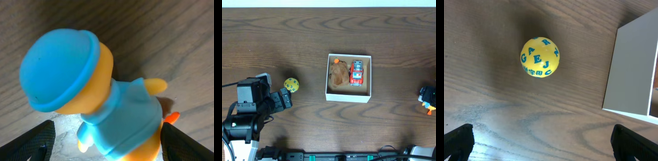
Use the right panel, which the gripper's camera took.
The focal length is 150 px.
As seen in the photo, which lies farther from the camera: the ball seen at x=539, y=57 or the box wall seen at x=632, y=71?
A. the box wall
B. the ball
A
Find which of point x=613, y=93 and point x=481, y=15 lies farther from the camera.
A. point x=481, y=15
B. point x=613, y=93
B
What distance is point x=538, y=95 from the camera at?
A. 27.3 cm
B. 268.6 cm
C. 125.3 cm
D. 58.5 cm
A
how far the ball seen at x=539, y=57 from the box wall seen at x=632, y=71
A. 4.3 cm
B. 8.5 cm
C. 16.9 cm
C
Is the gap between the camera and point x=625, y=83 smaller than 10 cm?
A. No
B. Yes
A
Along the viewing direction, how far away is point x=478, y=17?
A. 24.8 cm
B. 44.5 cm
A
Need depth of point x=487, y=64 from the camera.
A. 146.2 cm
B. 24.7 cm
C. 44.7 cm
D. 80.9 cm
B
